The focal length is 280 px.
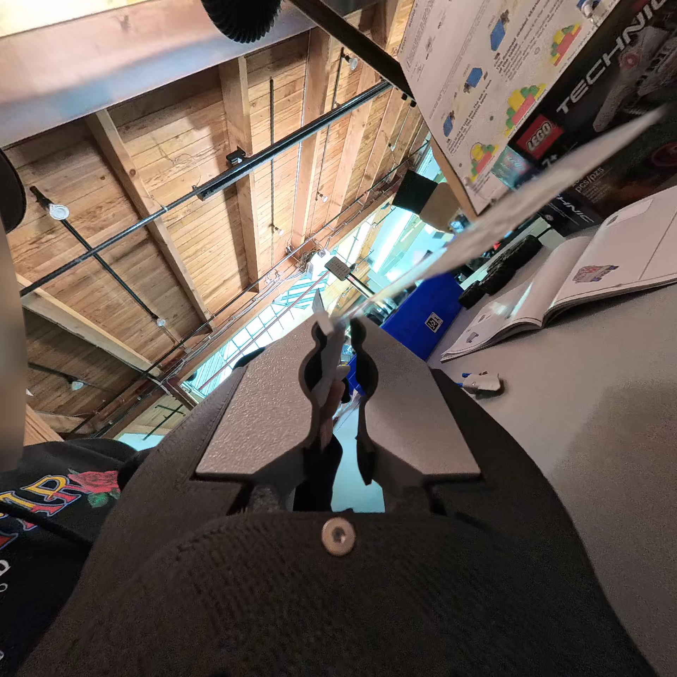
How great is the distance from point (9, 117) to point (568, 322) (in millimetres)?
2190

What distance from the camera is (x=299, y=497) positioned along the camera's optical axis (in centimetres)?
26.8

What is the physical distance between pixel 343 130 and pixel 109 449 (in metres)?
5.821

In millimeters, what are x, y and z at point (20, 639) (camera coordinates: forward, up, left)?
(151, -160, 168)

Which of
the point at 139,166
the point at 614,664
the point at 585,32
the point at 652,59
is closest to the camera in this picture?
the point at 614,664

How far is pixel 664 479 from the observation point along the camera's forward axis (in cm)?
10.3

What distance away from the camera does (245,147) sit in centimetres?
310.4

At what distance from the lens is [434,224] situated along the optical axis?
6.991ft

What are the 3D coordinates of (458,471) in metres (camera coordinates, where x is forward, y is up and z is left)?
(0.064, -0.030, -0.027)

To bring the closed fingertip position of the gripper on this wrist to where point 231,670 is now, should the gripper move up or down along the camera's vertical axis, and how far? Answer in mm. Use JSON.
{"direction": "down", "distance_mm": 58}

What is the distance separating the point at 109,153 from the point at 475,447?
323.3cm

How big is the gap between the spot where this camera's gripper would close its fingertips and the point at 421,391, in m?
0.078

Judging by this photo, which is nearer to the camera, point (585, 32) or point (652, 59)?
point (652, 59)

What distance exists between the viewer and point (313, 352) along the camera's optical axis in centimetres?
10.2

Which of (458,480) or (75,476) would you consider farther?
(75,476)

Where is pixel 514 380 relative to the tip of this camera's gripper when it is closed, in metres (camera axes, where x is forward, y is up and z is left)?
(0.081, -0.049, -0.145)

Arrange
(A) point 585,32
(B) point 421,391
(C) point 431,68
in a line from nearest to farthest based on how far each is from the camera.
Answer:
(B) point 421,391, (A) point 585,32, (C) point 431,68

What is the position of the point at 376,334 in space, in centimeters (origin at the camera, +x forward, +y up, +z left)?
(11.2, 0.1, -1.5)

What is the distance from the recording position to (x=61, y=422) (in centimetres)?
397.8

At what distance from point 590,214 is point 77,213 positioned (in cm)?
348.3

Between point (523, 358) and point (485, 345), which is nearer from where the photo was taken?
point (523, 358)

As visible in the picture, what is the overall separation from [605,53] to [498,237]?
0.320 m

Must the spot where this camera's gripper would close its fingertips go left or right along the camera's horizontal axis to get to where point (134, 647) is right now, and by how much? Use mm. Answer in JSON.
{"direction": "left", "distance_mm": 28}

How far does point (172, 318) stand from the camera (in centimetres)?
462.3

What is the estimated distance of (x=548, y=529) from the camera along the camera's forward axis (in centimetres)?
5.4

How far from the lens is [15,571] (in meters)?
0.172

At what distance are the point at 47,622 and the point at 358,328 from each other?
243 millimetres
